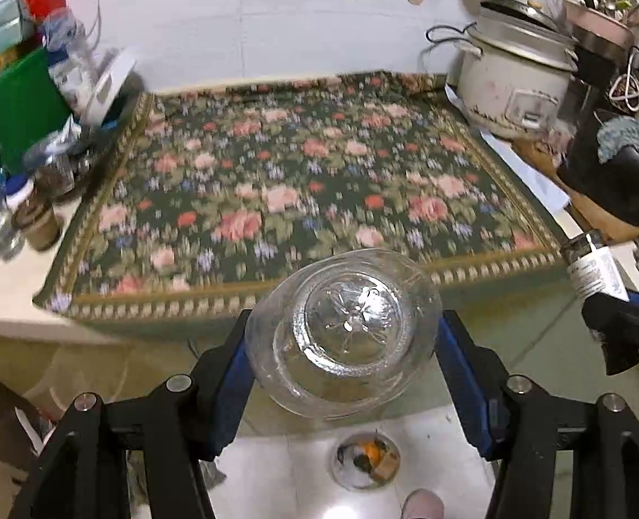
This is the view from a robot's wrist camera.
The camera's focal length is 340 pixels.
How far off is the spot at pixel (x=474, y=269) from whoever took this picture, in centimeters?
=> That's 38.9 cm.
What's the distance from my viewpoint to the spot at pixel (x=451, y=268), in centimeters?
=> It's roughly 39.0 cm from the lens.
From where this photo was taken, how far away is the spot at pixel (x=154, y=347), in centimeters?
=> The spot at pixel (x=154, y=347) sits about 35.1 cm away.
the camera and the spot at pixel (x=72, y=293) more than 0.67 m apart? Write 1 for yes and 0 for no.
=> 0
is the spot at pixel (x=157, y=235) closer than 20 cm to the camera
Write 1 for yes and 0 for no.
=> 0
